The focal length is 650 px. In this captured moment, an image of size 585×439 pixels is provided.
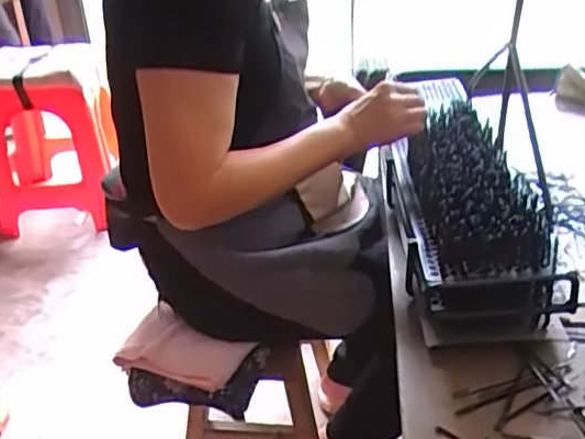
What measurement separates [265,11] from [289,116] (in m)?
0.139

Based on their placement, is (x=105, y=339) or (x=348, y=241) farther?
(x=105, y=339)

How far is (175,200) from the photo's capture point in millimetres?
978

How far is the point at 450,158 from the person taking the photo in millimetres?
774

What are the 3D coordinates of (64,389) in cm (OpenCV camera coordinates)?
(-52.2, 38.8, 148.8)

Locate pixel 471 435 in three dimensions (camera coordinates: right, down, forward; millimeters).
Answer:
(160, 193, 586)

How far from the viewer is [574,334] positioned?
2.251ft

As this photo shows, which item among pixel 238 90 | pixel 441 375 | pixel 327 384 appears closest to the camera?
pixel 441 375

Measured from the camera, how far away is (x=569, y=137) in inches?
46.28

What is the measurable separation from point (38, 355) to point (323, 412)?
76.3 centimetres

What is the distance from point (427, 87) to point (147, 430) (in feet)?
2.892

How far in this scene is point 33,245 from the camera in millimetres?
2106

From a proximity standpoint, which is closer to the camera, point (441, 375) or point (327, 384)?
point (441, 375)

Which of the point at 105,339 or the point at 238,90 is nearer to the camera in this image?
the point at 238,90

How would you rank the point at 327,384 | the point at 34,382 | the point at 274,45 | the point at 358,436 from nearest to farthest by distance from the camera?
the point at 274,45, the point at 358,436, the point at 327,384, the point at 34,382

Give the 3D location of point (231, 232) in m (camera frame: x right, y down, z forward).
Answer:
(-0.079, 0.016, 0.838)

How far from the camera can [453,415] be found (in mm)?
609

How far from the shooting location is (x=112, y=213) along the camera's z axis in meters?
1.013

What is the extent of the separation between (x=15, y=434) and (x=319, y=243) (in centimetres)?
88.2

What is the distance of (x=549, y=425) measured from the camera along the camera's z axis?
59.5 cm

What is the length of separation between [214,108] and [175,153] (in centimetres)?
13.6

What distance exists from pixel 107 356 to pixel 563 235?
1.140 metres

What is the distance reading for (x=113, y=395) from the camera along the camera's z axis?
1.434 meters
